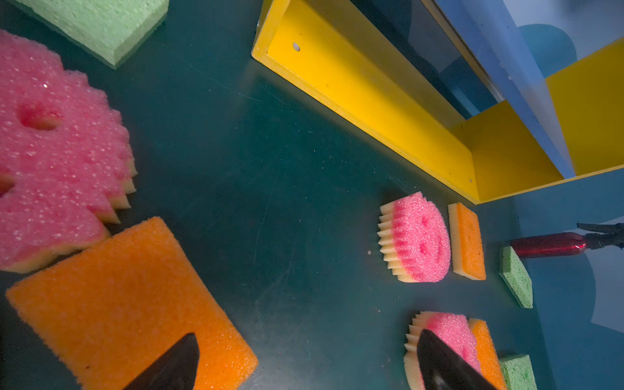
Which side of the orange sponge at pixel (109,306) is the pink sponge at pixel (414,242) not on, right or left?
left

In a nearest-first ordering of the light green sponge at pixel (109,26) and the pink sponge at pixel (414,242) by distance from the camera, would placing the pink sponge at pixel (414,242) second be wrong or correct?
correct

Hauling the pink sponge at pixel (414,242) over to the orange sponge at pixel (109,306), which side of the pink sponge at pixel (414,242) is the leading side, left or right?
left

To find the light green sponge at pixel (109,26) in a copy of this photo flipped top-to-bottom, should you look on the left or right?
left

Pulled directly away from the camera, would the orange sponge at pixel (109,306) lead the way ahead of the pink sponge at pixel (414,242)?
no

